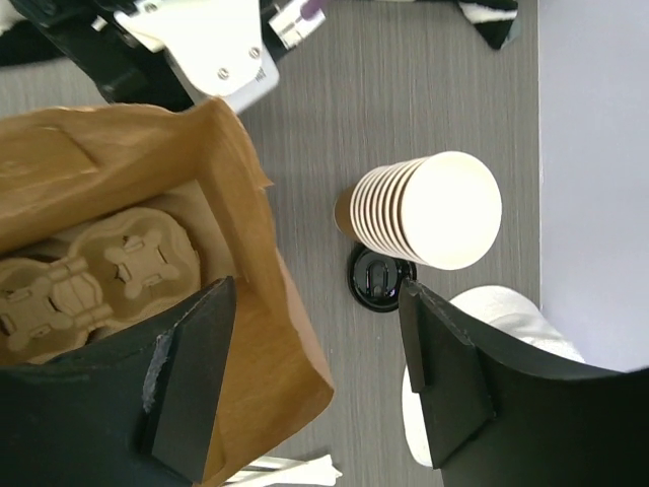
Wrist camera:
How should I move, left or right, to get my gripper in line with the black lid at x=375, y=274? right
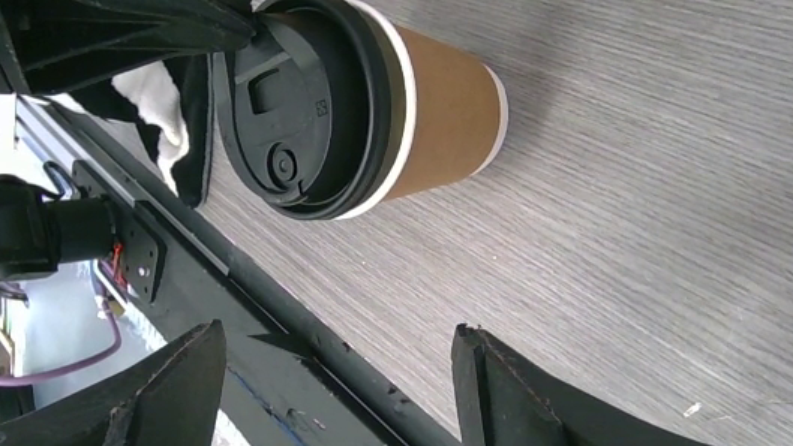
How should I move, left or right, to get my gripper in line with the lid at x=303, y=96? left
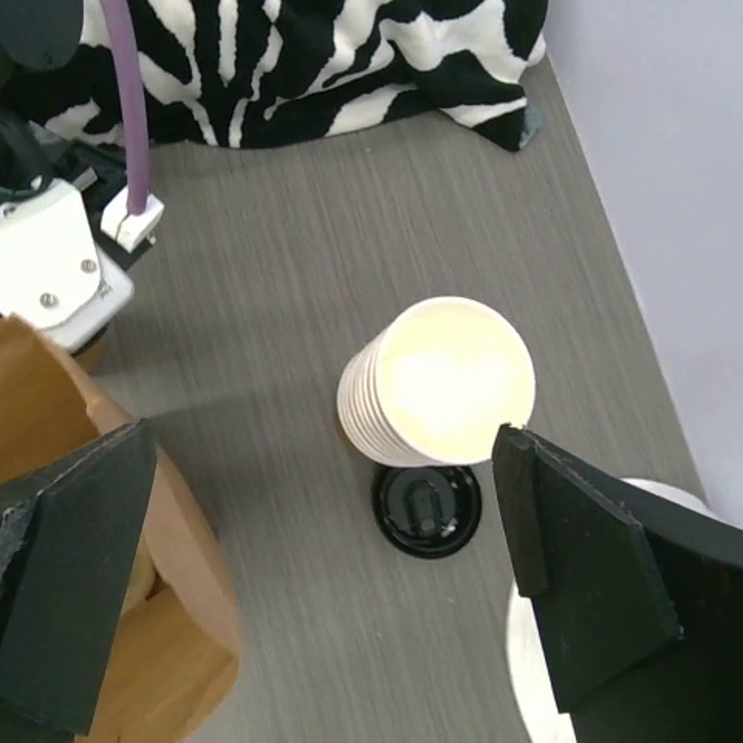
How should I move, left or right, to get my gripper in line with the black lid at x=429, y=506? right
